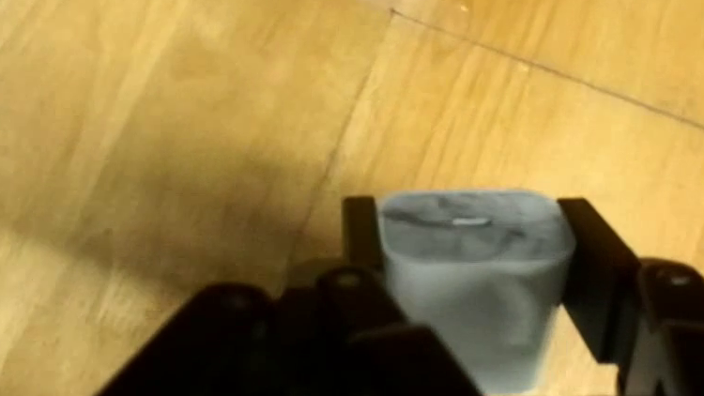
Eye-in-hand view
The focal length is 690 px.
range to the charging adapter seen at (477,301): 14.6cm
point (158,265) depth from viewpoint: 26.2cm
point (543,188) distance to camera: 27.7cm
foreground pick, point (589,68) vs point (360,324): Point (360,324)
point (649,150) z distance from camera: 28.8cm
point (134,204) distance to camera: 26.8cm
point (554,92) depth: 29.5cm
